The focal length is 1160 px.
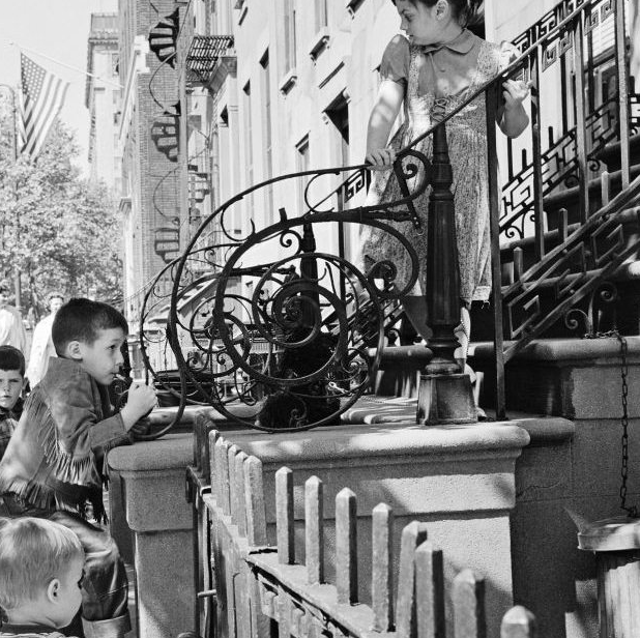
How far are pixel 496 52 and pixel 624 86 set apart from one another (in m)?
0.65

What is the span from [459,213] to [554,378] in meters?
0.96

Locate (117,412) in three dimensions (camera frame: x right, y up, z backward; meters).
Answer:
(-0.81, -0.38, -4.61)

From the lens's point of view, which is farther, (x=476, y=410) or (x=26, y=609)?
(x=476, y=410)

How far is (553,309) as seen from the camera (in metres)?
5.10

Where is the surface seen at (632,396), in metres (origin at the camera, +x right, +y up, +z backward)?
(1.29, -0.32, -4.86)

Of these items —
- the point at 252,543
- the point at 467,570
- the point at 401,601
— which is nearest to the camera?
the point at 467,570

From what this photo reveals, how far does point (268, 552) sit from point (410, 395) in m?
4.86

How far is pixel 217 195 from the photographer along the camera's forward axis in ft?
93.4

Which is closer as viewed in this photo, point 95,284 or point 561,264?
point 561,264

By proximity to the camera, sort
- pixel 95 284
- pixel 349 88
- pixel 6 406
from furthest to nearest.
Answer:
pixel 95 284 > pixel 349 88 > pixel 6 406

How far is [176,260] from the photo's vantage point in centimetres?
579

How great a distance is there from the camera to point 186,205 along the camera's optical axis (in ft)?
82.6

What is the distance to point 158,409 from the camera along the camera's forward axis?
746cm

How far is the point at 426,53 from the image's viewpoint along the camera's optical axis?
5.55 m

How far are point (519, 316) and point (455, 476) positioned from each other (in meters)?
1.66

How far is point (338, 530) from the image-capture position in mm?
1973

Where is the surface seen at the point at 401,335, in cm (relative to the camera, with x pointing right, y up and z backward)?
(51, -10, -738)

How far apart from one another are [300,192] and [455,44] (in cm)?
1176

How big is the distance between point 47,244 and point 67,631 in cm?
4213

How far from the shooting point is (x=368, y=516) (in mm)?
4531

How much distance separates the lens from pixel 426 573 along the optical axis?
156cm

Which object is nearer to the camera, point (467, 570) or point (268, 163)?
point (467, 570)
